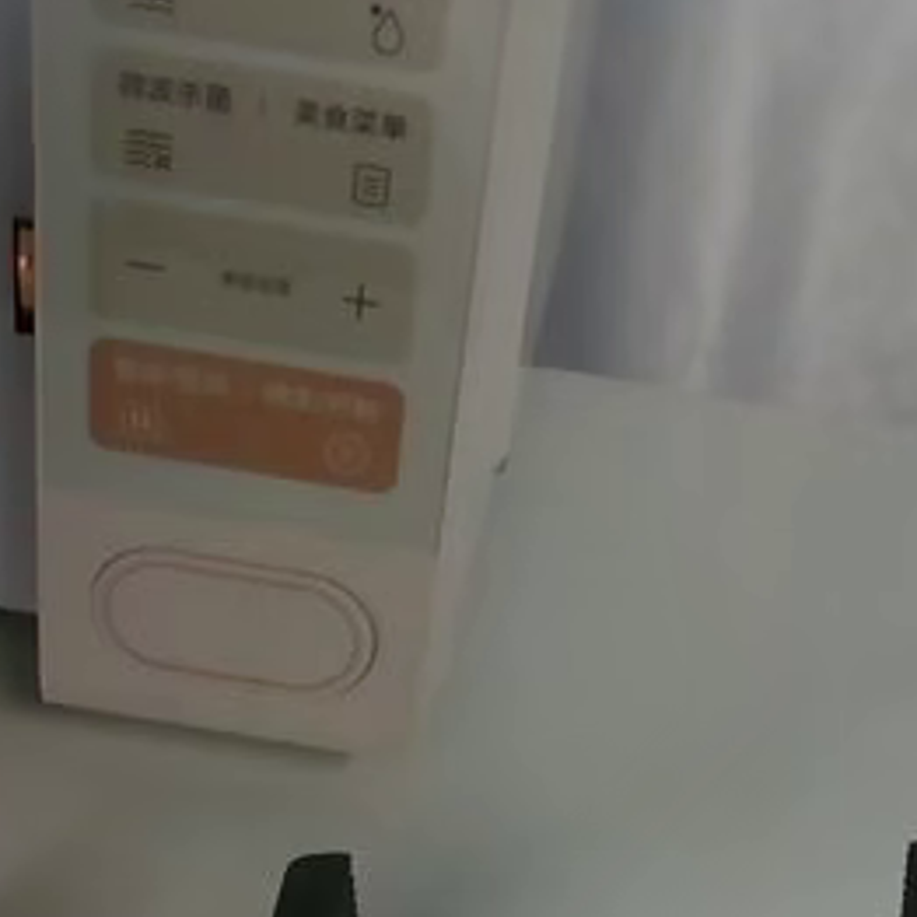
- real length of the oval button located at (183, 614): 0.056 meters
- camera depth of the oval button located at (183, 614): 0.273 meters
